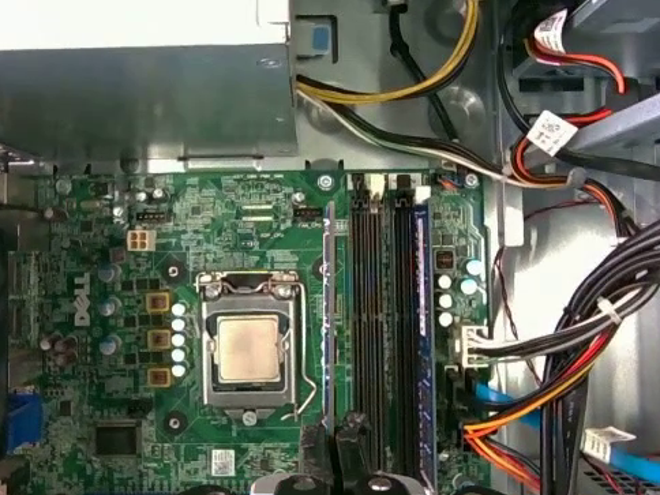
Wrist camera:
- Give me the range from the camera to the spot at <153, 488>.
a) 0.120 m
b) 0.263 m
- b)
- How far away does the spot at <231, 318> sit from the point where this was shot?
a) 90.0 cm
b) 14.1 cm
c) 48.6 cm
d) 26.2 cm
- d)
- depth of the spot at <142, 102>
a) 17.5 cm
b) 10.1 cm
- a)
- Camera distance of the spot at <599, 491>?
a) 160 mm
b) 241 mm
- b)
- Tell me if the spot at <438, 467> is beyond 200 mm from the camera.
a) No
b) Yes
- b)
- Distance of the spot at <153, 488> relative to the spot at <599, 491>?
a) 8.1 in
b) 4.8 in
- a)
